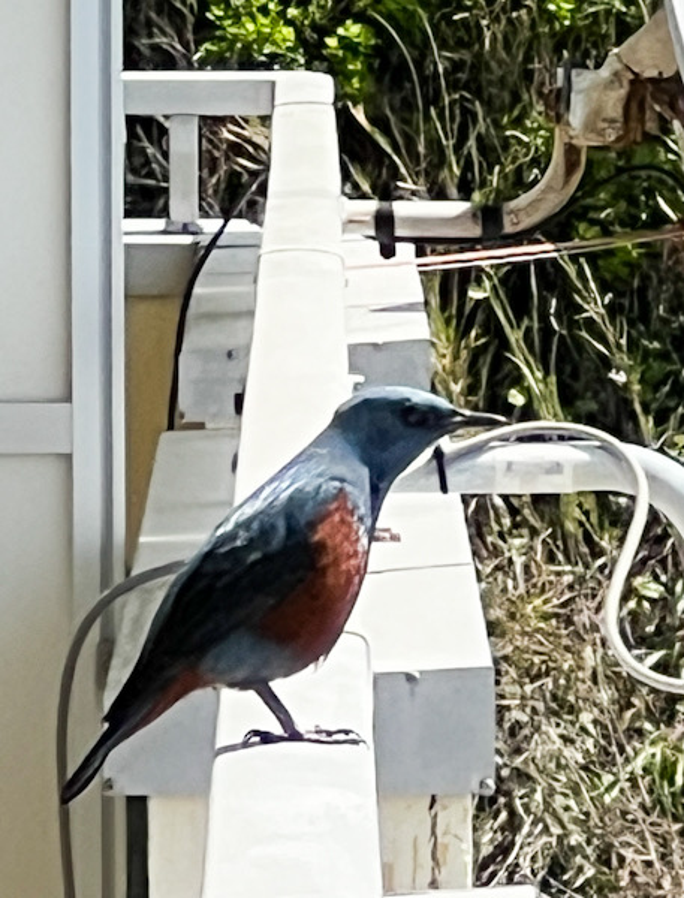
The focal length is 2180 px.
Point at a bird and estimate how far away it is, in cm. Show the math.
Location: (279, 569)
Edges: (66, 802), (431, 395)
Apparent size = sqrt((431 - 66)^2 + (802 - 395)^2) = 547 px
Physical size: about 19.5 cm
Distance = focal length * physical size / apparent size = 2180 * 19.5 / 547 = 77.7 cm
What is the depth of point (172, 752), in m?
0.883
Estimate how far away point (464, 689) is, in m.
0.911
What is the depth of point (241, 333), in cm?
98.0
